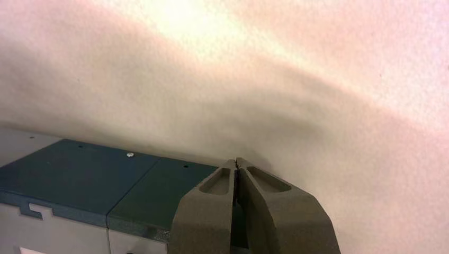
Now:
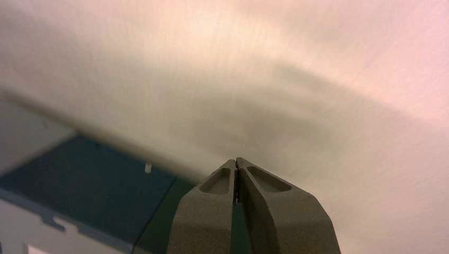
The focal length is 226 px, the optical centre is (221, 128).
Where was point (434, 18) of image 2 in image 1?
[391, 162]
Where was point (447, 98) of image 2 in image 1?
[405, 218]
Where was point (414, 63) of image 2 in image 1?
[378, 191]
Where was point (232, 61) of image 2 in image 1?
hidden
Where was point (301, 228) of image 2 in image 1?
on the gripper
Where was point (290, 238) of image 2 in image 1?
on the gripper
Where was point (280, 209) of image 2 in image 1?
on the gripper
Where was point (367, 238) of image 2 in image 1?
out of view
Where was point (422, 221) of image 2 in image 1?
out of view
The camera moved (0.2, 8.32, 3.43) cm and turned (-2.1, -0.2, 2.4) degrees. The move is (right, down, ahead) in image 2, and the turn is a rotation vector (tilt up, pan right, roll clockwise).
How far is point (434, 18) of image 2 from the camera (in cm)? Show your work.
Same point in image 1: (391, 162)
Lens distortion: small
With the camera's turn undone = (391, 162) rotated by (2.1, 0.2, -2.4) degrees = (393, 147)
Parallax in y = 147 − 18 = 129 px
Pixels from centre = 147 − 128 = 19 px
Depth = (focal length × move down − pixels from centre × move ahead) / parallax = (226 × 8.32 − 19 × 3.43) / 129 = (1880.32 − 65.17) / 129 = 1815.15 / 129 = 14.1 cm
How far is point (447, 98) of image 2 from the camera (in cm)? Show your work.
Same point in image 1: (405, 218)
Lens distortion: small
With the camera's turn undone = (405, 218) rotated by (2.1, 0.2, -2.4) degrees = (407, 201)
Parallax in y = 201 − 98 = 103 px
Pixels from centre = 201 − 128 = 73 px
Depth = (focal length × move down − pixels from centre × move ahead) / parallax = (226 × 8.32 − 73 × 3.43) / 103 = (1880.32 − 250.39) / 103 = 1629.93 / 103 = 15.8 cm
